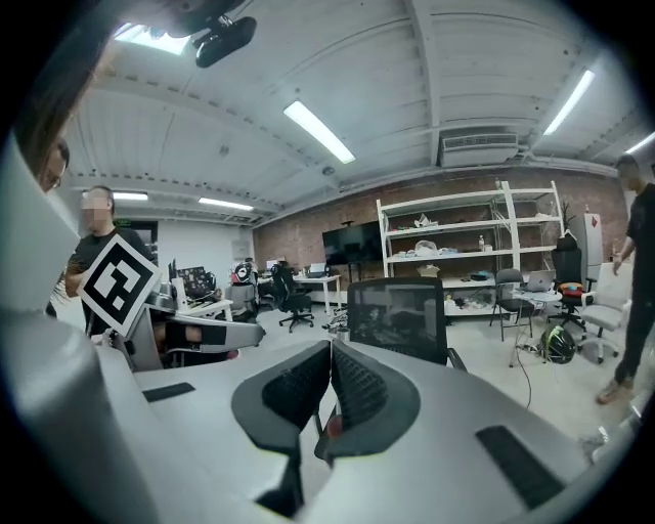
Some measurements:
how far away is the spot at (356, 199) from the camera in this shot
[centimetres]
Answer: 352.6
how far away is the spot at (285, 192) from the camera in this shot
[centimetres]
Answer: 394.6
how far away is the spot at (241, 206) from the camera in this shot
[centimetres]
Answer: 350.7
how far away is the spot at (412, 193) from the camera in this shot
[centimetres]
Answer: 285.4
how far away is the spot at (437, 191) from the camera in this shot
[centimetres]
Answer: 258.9
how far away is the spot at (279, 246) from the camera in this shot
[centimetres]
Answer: 491.7
